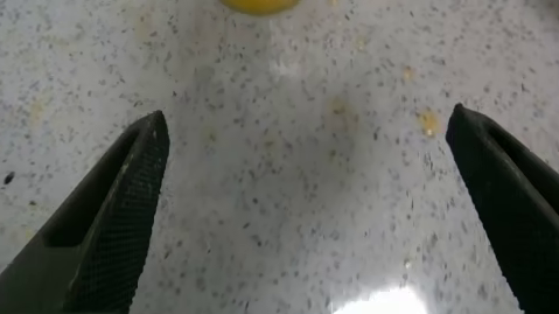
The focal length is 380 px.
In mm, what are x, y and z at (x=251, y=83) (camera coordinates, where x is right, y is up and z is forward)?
(-16, 42, 214)

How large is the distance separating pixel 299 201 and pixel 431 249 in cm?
7.4

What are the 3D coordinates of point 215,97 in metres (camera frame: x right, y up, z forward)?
(-0.037, 0.034, 0.214)

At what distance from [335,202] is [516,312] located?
109mm

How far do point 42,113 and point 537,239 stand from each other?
0.793ft

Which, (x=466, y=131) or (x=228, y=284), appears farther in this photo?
(x=228, y=284)

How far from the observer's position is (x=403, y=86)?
0.211m

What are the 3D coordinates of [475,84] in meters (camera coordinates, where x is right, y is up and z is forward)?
(0.110, 0.041, 0.209)

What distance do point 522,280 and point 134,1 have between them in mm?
231

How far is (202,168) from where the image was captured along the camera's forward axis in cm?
21.2

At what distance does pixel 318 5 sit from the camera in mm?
217

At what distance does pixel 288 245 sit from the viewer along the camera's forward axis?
0.677 feet

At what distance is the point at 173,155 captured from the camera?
213 millimetres

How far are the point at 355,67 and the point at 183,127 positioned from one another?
10.4cm

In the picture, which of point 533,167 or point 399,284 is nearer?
point 533,167

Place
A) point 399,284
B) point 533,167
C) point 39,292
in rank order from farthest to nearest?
point 399,284, point 533,167, point 39,292

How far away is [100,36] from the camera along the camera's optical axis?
0.221 m

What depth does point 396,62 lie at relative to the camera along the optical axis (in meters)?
0.212

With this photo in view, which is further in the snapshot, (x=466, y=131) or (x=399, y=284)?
(x=399, y=284)

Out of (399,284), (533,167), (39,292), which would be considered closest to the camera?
(39,292)

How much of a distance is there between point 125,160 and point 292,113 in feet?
0.416

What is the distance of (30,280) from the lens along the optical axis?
0.068 metres

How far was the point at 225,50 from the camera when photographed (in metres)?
0.217
